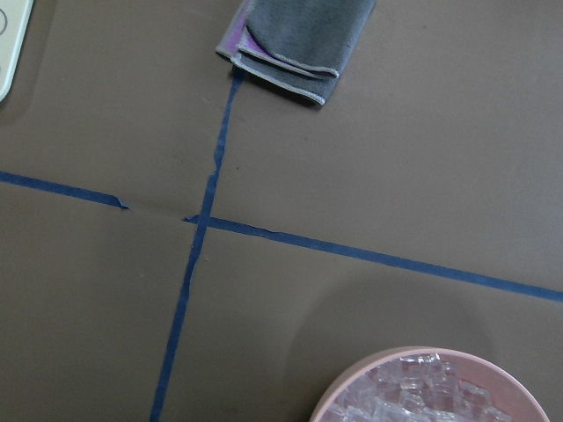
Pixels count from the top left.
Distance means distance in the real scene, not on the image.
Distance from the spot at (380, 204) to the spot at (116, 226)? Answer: 10.3 inches
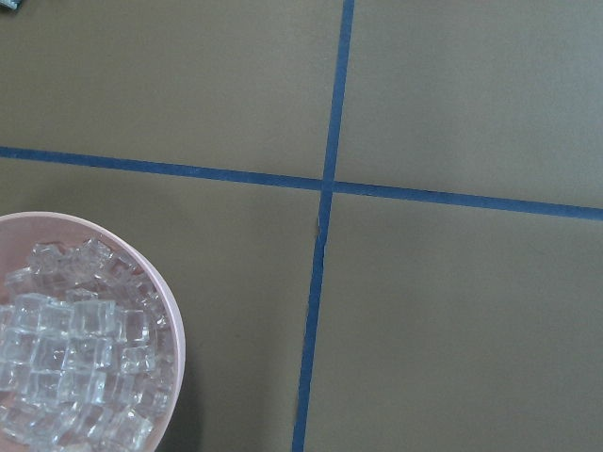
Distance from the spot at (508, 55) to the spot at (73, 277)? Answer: 16.6 inches
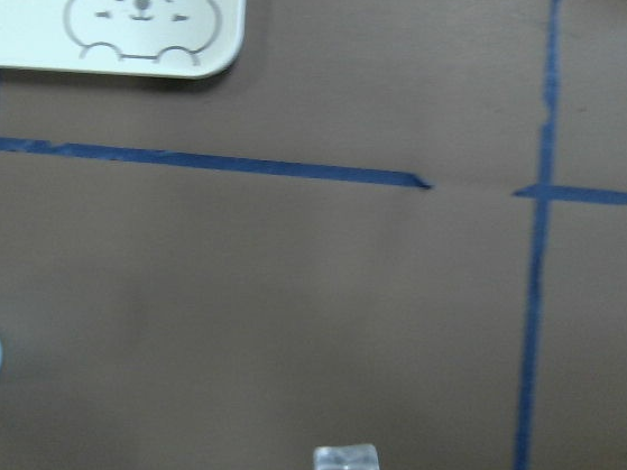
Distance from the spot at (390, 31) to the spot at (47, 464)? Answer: 15.5 inches
